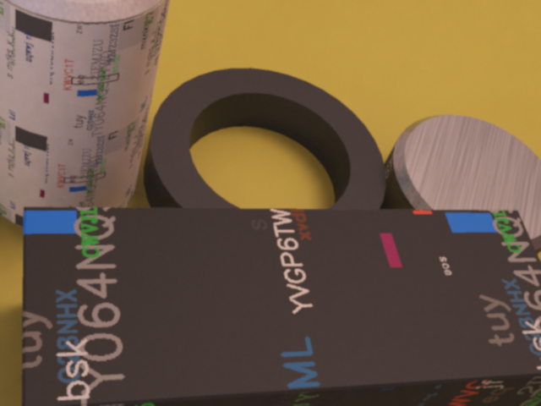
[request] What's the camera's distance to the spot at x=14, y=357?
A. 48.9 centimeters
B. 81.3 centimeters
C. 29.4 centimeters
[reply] C
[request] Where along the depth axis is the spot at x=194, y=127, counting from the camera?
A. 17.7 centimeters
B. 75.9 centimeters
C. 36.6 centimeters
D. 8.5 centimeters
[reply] C
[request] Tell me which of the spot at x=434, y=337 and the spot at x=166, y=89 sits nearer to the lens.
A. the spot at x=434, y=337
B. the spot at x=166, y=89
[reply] A
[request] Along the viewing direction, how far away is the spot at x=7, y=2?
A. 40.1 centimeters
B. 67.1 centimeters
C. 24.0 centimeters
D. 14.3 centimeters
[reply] C
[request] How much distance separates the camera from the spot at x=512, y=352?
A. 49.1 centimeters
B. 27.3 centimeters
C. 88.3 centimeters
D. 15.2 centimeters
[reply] B
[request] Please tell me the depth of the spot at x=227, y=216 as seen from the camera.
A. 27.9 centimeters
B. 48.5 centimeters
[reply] A
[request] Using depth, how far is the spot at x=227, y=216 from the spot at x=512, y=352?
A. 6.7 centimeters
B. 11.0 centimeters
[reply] B
